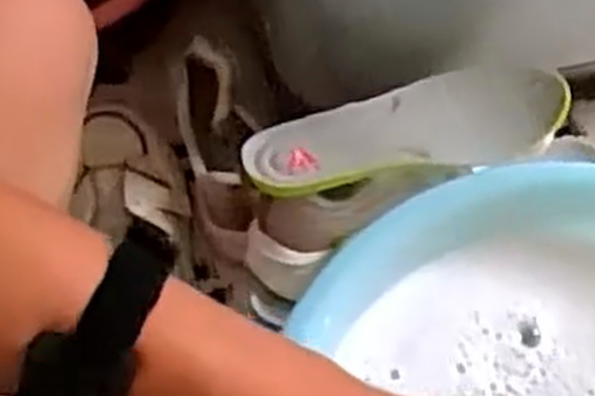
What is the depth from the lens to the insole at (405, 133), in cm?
73.0
